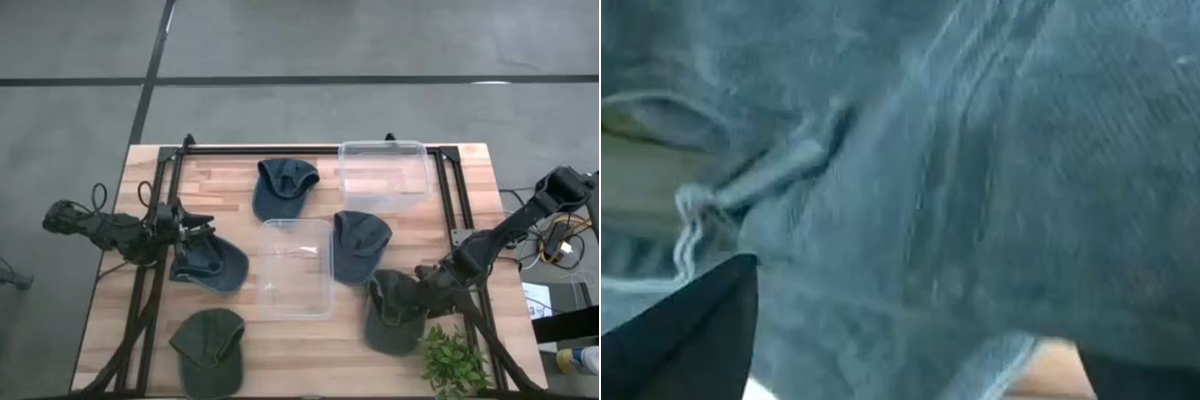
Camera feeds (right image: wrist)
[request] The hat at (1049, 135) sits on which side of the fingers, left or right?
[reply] right
